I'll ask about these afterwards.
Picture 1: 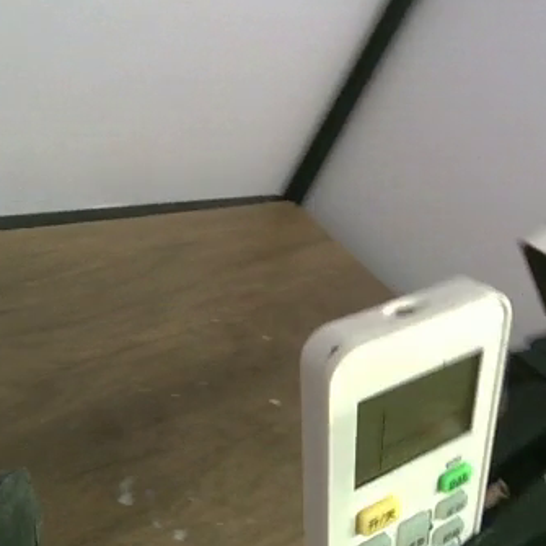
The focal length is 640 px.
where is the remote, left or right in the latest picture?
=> right
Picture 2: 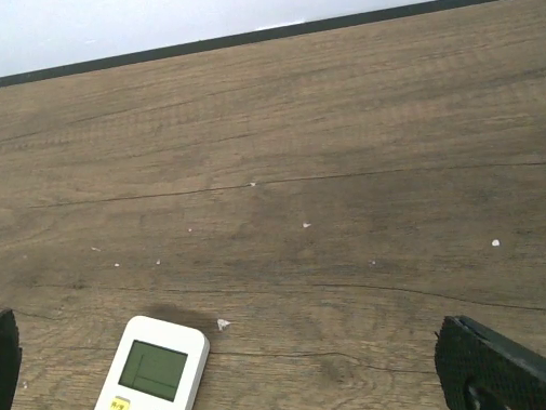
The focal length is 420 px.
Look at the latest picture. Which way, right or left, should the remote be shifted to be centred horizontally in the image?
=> right
